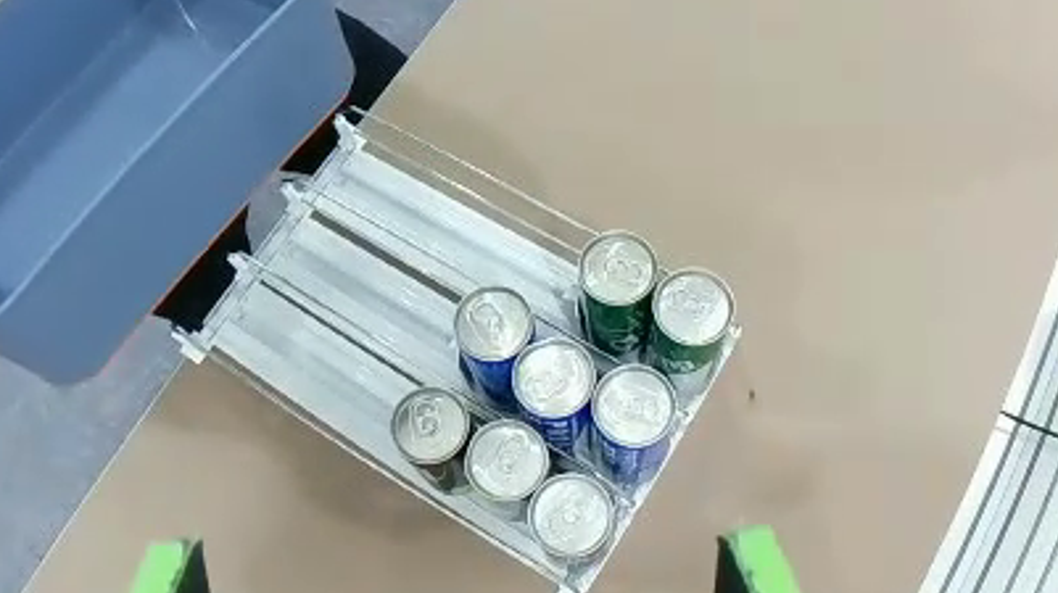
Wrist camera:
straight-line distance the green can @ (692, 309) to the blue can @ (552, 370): 3.8 in
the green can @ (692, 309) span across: 1.9 in
